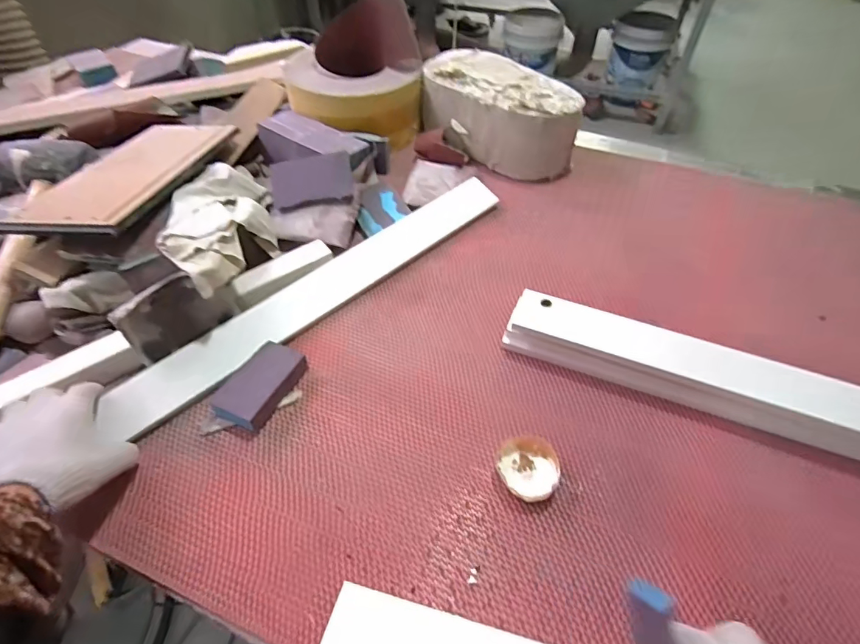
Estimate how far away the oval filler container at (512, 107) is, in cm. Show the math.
Edges: (422, 71), (575, 140)
True size ≈ 29.8 cm
Apparent size = √((575 − 422)² + (140 − 71)²) = 168 px
Focal length ≈ 470 px
Distance from the camera = focal length × true size ÷ apparent size = 470 × 29.8 ÷ 168 = 83.4 cm
